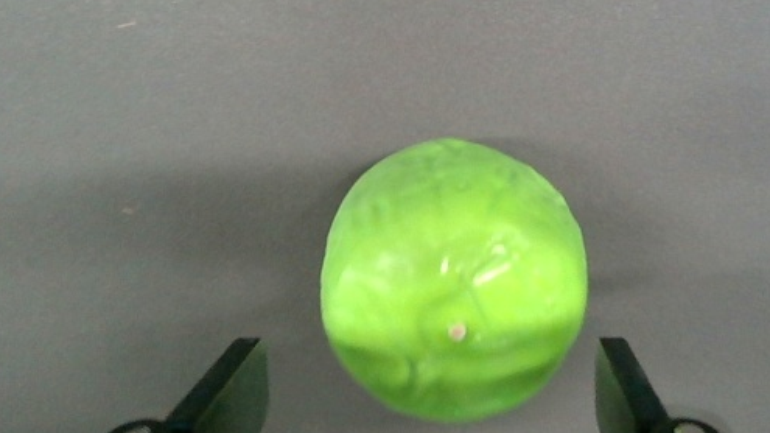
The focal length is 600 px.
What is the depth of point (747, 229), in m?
0.213
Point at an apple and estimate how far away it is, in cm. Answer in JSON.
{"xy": [455, 273], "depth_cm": 13.2}
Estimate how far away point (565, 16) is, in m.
0.198
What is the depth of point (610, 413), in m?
0.135
